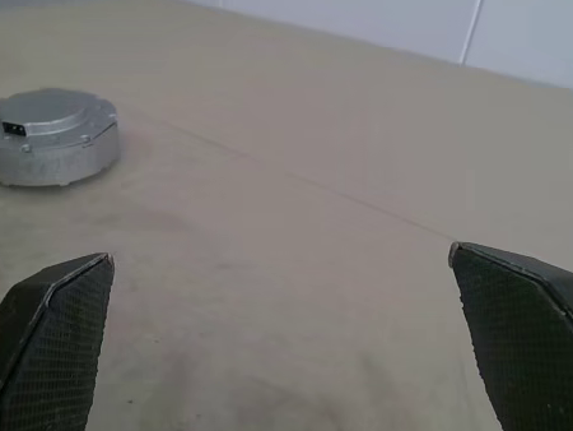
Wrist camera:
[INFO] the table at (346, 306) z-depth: 0.24 meters
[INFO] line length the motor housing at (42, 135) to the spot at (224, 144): 0.13 meters
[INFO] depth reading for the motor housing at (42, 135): 0.29 meters
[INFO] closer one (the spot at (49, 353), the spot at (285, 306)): the spot at (49, 353)
